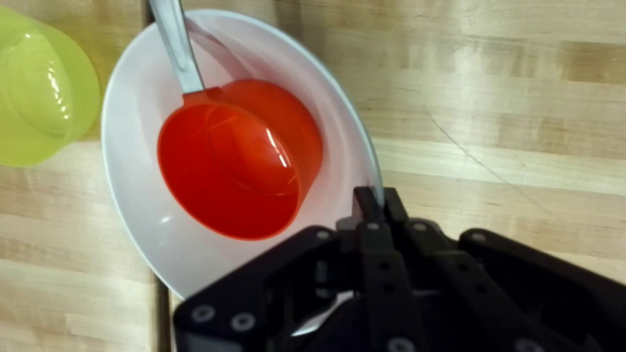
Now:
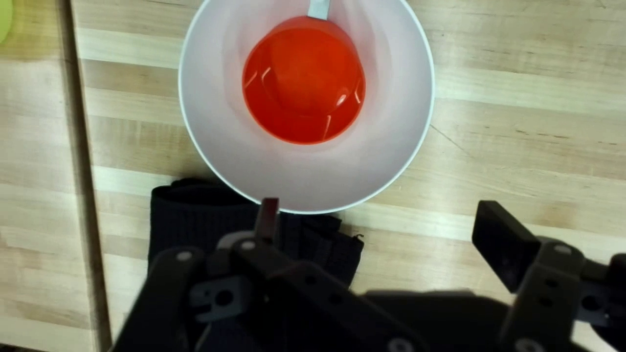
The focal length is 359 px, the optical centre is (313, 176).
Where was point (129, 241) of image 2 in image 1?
hidden
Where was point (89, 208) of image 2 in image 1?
[162, 296]
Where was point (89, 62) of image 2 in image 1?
hidden
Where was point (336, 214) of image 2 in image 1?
hidden
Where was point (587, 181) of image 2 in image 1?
out of view
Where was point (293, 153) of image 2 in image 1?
hidden
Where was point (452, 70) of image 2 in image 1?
[583, 159]
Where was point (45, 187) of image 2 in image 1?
[117, 276]
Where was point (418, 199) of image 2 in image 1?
hidden
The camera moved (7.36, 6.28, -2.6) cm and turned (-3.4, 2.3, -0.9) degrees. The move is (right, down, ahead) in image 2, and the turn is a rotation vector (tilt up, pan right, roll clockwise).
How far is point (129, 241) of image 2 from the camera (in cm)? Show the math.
Same point in image 1: hidden, so can't triangulate
Estimated depth ≈ 39.3 cm
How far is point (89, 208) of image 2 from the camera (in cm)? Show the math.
Same point in image 1: (162, 296)
Lens distortion: small
With the camera's turn undone = (162, 296) rotated by (3.4, -2.3, 0.9) degrees = (146, 272)
Disparity in y = 272 − 208 = 64 px
Pixels from centre = 272 − 176 = 96 px
Depth = (focal length × move down − pixels from centre × move ahead) / disparity = (359 × 6.28 − 96 × (-2.6)) / 64 = (2254.52 − (-249.6)) / 64 = 2504.12 / 64 = 39.1 cm
